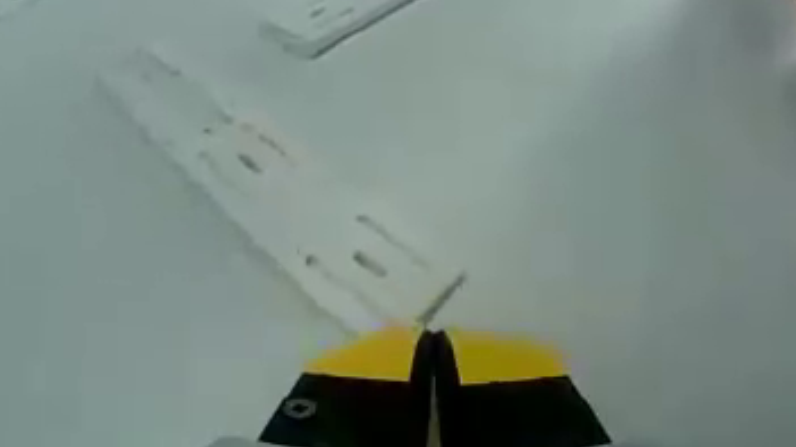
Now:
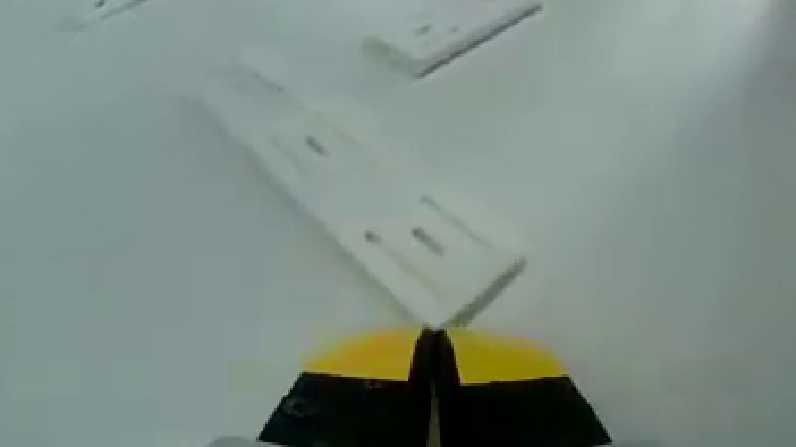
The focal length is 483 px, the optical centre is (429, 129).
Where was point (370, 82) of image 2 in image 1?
[271, 68]
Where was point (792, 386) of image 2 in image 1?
[688, 358]
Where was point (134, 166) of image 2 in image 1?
[51, 161]
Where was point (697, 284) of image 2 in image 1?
[587, 260]
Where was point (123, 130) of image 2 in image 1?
[39, 124]
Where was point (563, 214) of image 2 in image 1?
[454, 194]
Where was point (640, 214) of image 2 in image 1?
[530, 192]
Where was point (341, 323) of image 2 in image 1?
[245, 305]
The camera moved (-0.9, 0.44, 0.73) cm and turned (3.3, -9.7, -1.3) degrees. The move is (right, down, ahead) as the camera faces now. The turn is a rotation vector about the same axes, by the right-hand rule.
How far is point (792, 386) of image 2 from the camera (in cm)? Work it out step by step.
Same point in image 1: (688, 358)
Lens distortion: too large to triangulate
Estimated depth ≈ 10.0 cm
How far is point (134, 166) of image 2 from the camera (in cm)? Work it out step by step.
Same point in image 1: (51, 161)
Lens distortion: too large to triangulate
Estimated depth ≈ 17.4 cm
